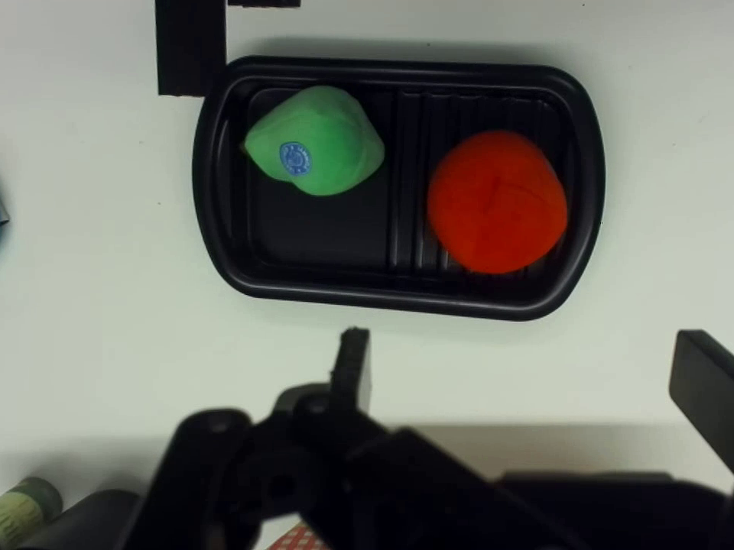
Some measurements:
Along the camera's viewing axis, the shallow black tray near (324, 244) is 39.0 centimetres out.
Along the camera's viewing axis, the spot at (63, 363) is 45.7 centimetres out.
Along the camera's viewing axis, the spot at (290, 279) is 37.9 centimetres out.
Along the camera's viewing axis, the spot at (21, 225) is 43.8 centimetres out.
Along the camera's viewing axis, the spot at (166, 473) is 9.8 centimetres out.
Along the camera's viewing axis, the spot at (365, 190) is 37.4 centimetres out.
